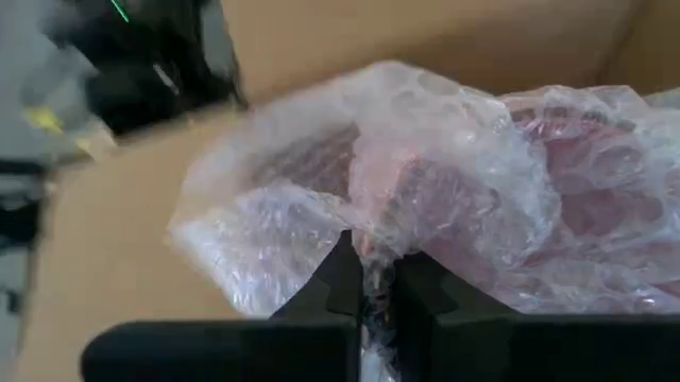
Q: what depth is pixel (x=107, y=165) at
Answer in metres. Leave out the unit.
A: 0.60
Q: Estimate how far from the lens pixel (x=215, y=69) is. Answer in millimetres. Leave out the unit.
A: 462
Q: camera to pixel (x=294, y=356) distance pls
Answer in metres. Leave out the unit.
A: 0.03
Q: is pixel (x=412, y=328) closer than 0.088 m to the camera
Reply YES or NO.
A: YES
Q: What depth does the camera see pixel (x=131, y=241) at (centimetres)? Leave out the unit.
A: 54
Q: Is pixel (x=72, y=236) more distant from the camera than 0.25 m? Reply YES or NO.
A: YES
